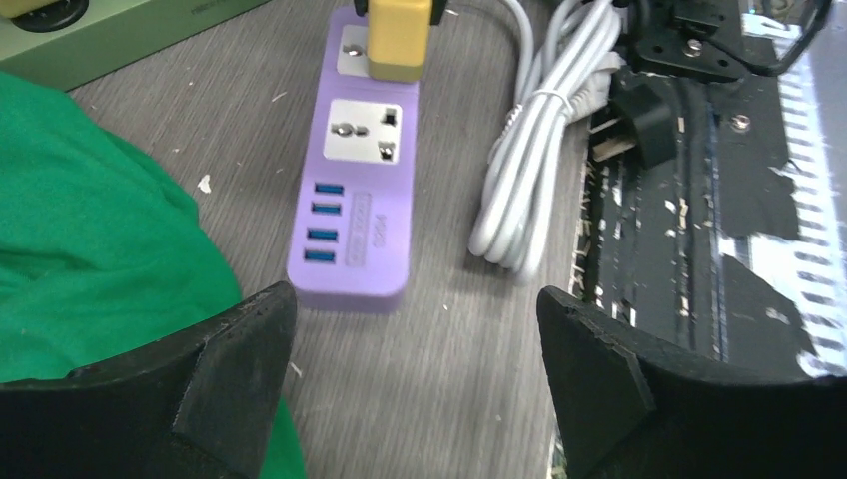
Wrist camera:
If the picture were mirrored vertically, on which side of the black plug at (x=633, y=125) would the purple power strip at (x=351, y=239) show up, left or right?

left

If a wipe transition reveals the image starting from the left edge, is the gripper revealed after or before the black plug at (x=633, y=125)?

before

